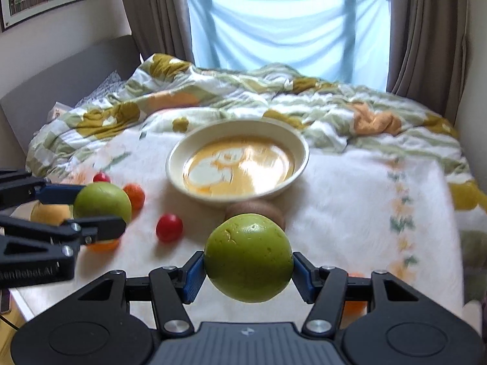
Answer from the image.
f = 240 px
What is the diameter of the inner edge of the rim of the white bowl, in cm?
Approx. 17.8 cm

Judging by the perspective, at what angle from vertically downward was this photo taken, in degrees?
Approx. 48°

